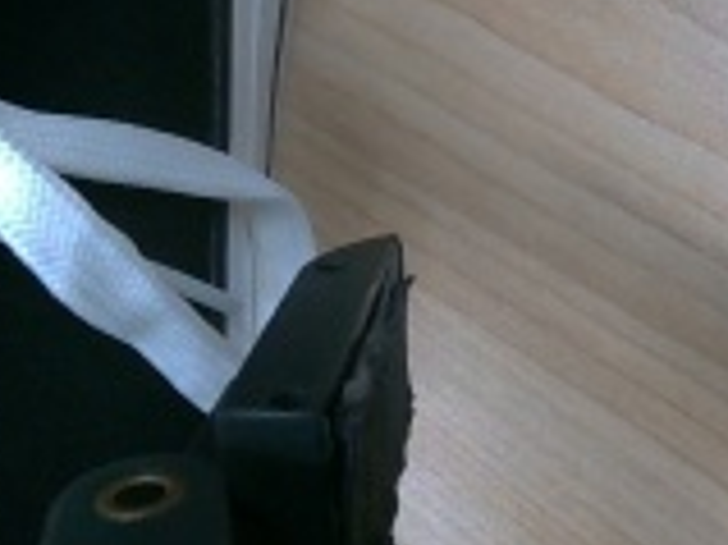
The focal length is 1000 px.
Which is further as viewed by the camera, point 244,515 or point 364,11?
point 364,11

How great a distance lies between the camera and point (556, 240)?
0.161 meters

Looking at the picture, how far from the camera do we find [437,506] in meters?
0.165

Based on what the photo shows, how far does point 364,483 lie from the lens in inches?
3.12

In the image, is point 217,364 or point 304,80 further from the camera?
point 304,80

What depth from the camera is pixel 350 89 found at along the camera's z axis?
17.0 cm

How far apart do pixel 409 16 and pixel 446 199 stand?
0.032m

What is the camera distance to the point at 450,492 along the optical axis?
0.164 metres

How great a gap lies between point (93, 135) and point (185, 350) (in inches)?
1.07

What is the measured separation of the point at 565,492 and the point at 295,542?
0.095m

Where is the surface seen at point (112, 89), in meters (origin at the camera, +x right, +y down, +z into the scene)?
(-0.031, -0.023, 0.131)

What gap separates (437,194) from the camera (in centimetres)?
16.6

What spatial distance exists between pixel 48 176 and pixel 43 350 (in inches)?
1.10

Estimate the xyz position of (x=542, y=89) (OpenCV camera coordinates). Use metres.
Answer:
(0.030, -0.031, 0.163)

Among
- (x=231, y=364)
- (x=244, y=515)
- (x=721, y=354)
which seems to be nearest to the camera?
(x=244, y=515)

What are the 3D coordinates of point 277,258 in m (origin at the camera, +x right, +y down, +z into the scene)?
(-0.011, -0.002, 0.142)

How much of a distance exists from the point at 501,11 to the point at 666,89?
31 millimetres

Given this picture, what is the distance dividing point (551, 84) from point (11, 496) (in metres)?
0.099

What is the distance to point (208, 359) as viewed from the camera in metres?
0.122

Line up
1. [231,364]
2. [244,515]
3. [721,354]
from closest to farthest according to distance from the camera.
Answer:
[244,515] → [231,364] → [721,354]

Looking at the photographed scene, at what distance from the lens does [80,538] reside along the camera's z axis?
0.068 meters

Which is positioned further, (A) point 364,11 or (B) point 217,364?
(A) point 364,11

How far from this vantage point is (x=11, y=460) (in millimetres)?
118
